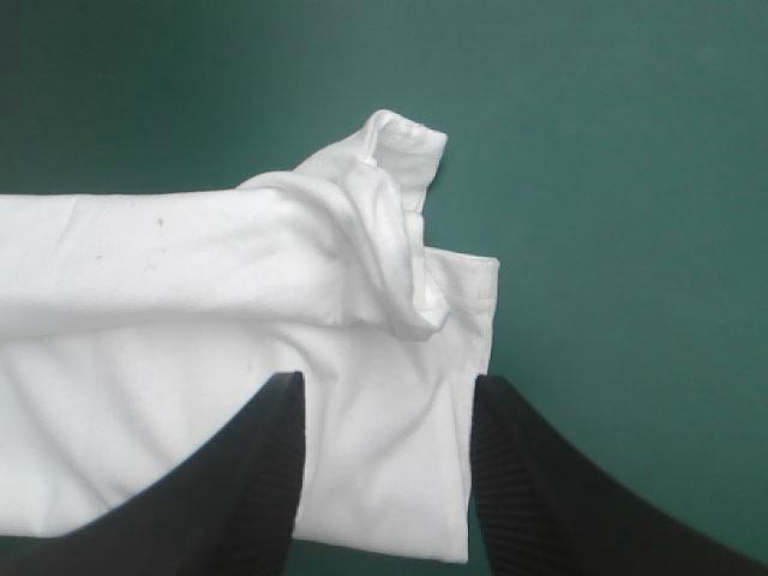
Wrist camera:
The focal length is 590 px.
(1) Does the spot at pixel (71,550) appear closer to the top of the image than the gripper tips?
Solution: no
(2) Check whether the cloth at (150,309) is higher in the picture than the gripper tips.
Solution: yes
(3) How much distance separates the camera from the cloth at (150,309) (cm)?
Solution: 25.7 cm
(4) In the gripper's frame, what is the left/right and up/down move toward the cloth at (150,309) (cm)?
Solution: 10.2 cm left, then 3.7 cm down
